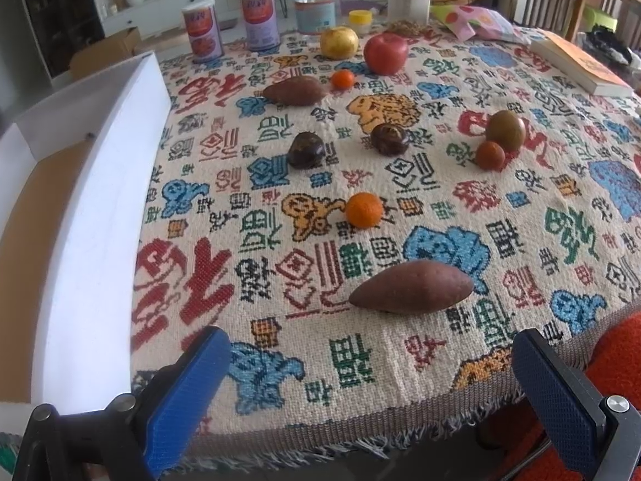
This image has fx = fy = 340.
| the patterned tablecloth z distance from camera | 30.8 centimeters. |
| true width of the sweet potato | 3.8 centimeters. |
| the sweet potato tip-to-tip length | 8.9 centimeters. |
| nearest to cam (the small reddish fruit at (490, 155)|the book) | The small reddish fruit. |
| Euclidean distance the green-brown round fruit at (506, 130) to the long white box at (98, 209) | 41.2 centimeters. |
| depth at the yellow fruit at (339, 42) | 48.5 centimeters. |
